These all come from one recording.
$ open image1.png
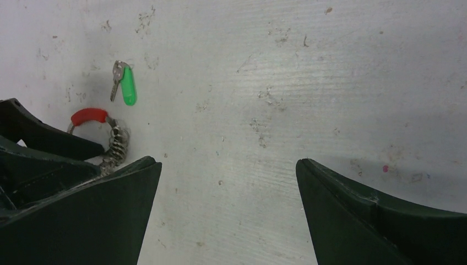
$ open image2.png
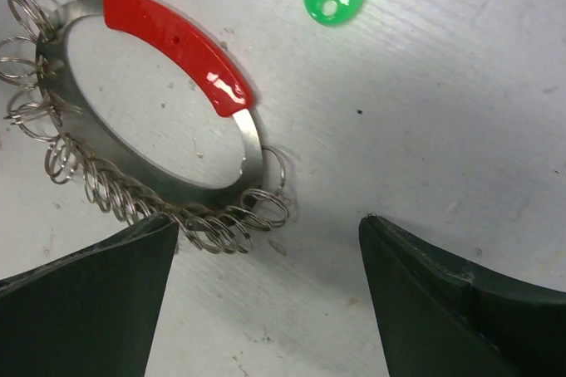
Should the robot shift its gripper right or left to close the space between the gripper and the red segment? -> left
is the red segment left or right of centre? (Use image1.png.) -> left
